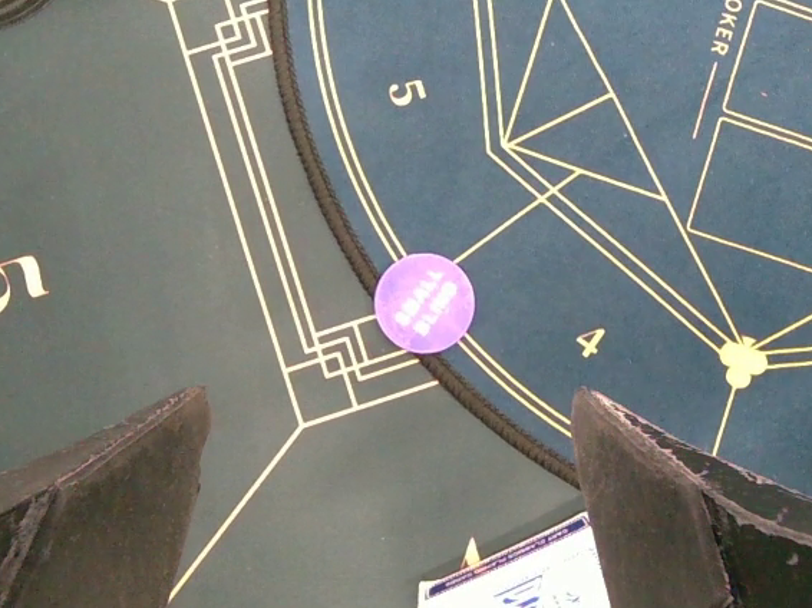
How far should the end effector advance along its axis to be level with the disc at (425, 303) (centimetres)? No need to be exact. about 11 cm
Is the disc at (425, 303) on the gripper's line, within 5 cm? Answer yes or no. no
